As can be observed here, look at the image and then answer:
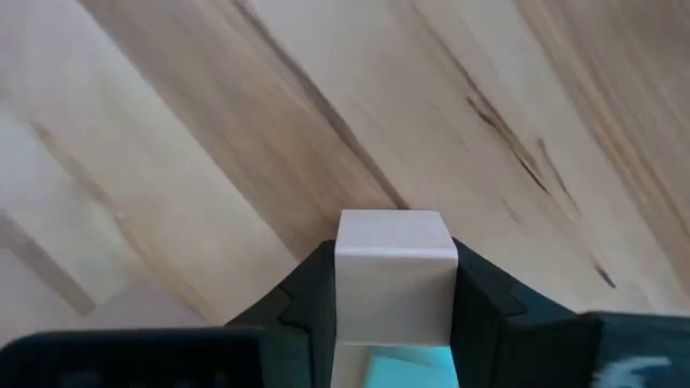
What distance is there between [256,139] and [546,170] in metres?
0.09

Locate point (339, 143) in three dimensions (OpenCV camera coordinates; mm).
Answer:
(-4, -17, 115)

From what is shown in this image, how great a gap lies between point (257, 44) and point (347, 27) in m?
0.03

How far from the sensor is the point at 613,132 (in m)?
0.10

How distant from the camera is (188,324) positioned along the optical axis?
0.15m

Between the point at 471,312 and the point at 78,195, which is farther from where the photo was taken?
the point at 78,195

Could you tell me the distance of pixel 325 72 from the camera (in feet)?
0.36

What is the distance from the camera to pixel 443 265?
3.43 inches

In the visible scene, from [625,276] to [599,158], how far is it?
0.04 meters

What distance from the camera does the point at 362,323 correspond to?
94 mm

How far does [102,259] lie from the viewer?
0.472 ft

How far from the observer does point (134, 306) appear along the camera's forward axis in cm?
15.0

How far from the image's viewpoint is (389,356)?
0.424ft

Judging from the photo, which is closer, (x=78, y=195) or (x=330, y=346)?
(x=330, y=346)

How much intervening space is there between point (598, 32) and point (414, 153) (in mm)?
60

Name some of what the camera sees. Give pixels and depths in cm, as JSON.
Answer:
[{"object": "pale tan block", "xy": [390, 268], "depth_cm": 8.9}, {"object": "teal block", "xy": [401, 364], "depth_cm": 12.7}]

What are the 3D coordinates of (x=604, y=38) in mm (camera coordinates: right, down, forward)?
(70, -43, 96)

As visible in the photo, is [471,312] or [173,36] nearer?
[471,312]
